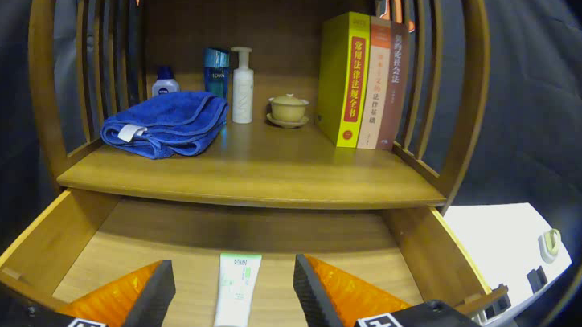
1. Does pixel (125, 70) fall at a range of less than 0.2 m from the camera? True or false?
False.
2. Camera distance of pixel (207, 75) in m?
~0.491 m.
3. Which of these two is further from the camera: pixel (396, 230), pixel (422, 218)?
Pixel (396, 230).
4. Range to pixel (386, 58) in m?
~0.410 m.
